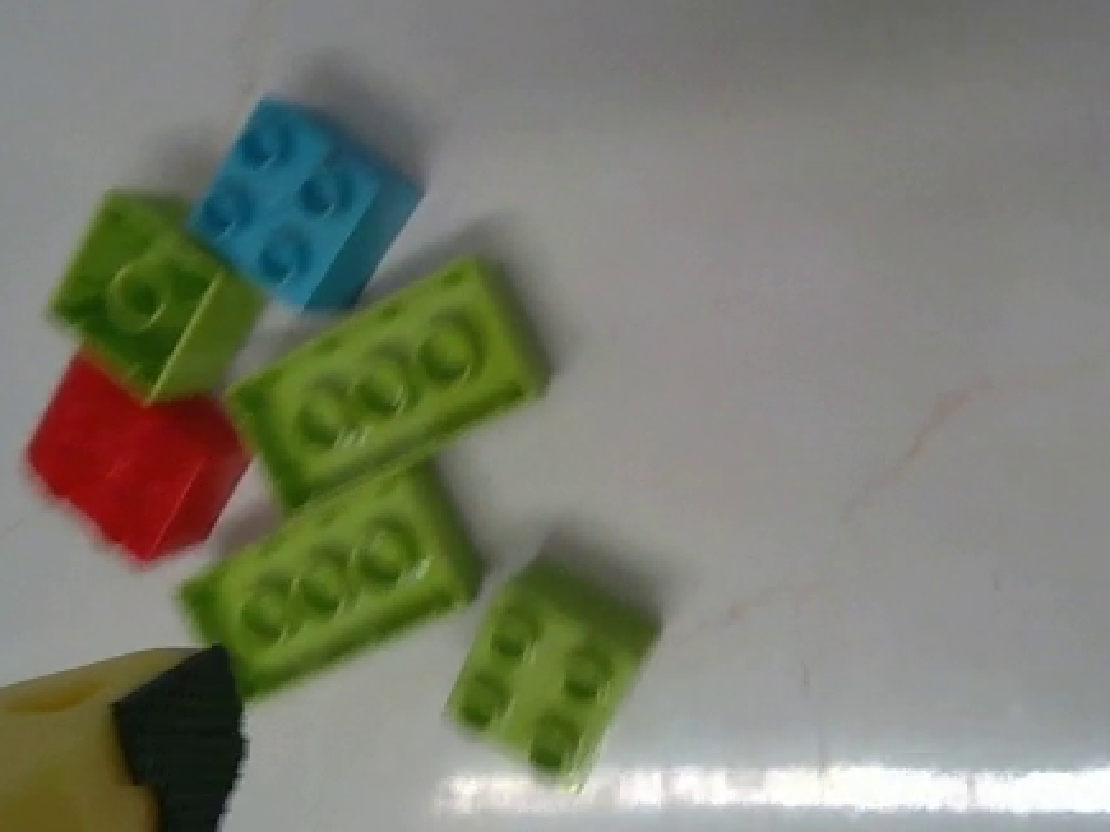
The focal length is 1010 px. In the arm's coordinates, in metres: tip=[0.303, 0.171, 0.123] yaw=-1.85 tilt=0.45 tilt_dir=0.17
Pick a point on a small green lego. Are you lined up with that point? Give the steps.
Small green lego: at (552, 669)
Spot straight below the gripper: (822, 481)
Error right in the image ≈ -0.050 m
Error up in the image ≈ -0.036 m
Image right, in the arm's axes = (cos(yaw), sin(yaw)) = (cos(-1.85), sin(-1.85)) = (-0.276, -0.961)
Image up, in the arm's axes = (-sin(yaw), cos(yaw)) = (0.961, -0.276)
Move = error right × image right + error up × image up = -0.050 × (-0.276, -0.961) + (-0.036) × (0.961, -0.276) = (-0.021, 0.058) m
Goal = tip + move = (0.303, 0.171) + (-0.021, 0.058) = (0.282, 0.229) m
Length of the move = √((-0.021)² + 0.058²) = 0.062 m
Lined up (within 0.02 m)? 0.062 ≥ 0.02, so no
